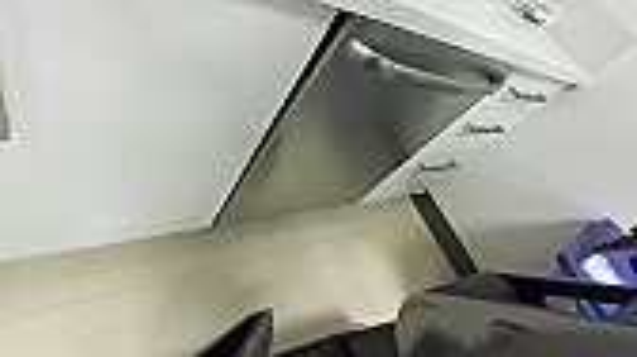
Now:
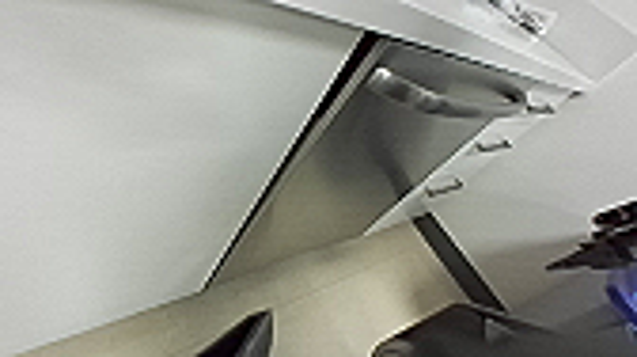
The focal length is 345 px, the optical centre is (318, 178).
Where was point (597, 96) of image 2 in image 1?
[592, 90]
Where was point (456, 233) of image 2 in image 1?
[452, 214]
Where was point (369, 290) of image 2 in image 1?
[361, 252]
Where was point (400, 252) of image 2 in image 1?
[395, 224]
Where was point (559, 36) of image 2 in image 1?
[561, 29]
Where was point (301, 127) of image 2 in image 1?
[291, 85]
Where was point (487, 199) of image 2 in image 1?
[481, 181]
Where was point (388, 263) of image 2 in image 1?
[382, 232]
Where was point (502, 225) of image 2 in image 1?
[493, 207]
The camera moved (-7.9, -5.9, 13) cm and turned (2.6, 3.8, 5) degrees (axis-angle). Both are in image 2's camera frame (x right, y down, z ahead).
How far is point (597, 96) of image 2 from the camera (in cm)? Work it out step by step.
In image 1: (592, 90)
Lens distortion: small
With the camera's turn undone = (592, 90) rotated by (-2.6, -3.8, -5) degrees = (546, 89)
Shift in x = 546 - 597 = -51 px
Pixels from centre = 546 - 318 = 228 px
Depth = (focal length × move right - pixels from centre × move ahead) / shift = (345 × (-7.9) - 228 × 13) / (-51) = (-2725.5 - 2964) / (-51) = -5689.5 / (-51) = 111.6 cm
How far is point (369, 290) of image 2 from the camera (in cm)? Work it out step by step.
In image 1: (361, 252)
Lens distortion: small
With the camera's turn undone = (361, 252) rotated by (-2.6, -3.8, -5) degrees = (345, 265)
Shift in y = 265 - 290 = -25 px
Pixels from centre = 265 - 178 = 87 px
Depth = (focal length × move down - pixels from centre × move ahead) / shift = (345 × (-5.9) - 87 × 13) / (-25) = (-2035.5 - 1131) / (-25) = -3166.5 / (-25) = 126.7 cm
